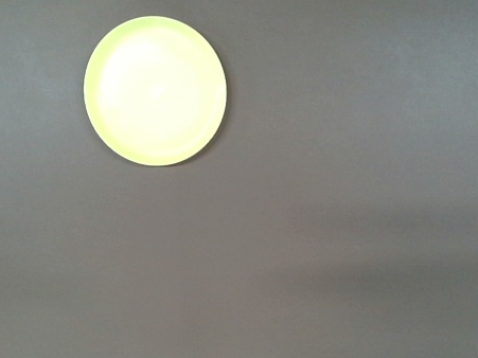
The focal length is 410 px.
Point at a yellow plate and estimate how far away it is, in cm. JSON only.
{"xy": [156, 90], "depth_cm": 53.7}
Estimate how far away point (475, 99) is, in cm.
52.9
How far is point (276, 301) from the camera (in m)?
0.609
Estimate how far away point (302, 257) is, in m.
0.591
